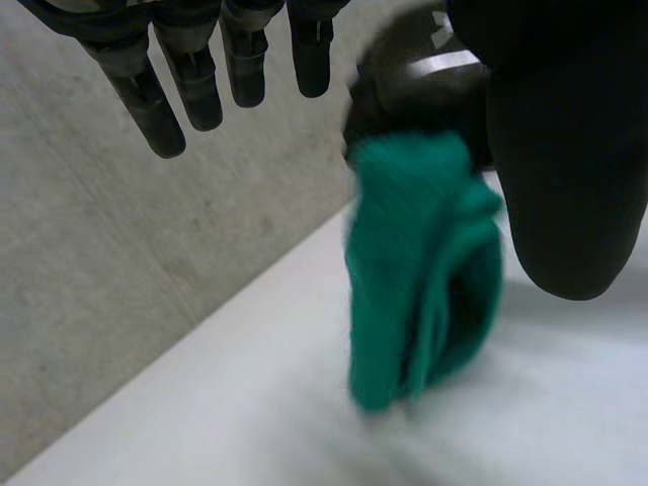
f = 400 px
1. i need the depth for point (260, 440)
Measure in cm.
About 35.6 cm from the camera.
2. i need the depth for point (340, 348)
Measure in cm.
About 41.5 cm from the camera.
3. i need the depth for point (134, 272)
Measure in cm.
About 64.2 cm from the camera.
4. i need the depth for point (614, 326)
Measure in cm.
About 27.5 cm from the camera.
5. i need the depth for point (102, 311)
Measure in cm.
About 61.8 cm from the camera.
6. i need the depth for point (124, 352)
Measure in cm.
About 63.7 cm from the camera.
